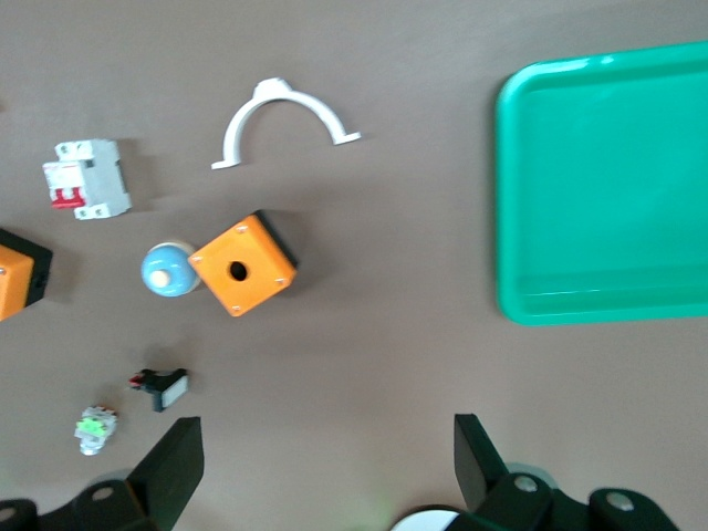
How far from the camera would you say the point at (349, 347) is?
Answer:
0.523 meters
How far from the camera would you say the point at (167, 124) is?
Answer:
0.449 meters
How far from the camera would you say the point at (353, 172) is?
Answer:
0.451 meters
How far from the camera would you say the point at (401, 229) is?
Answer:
0.469 meters
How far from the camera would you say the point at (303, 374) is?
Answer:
0.541 meters
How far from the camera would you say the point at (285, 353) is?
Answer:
0.533 meters
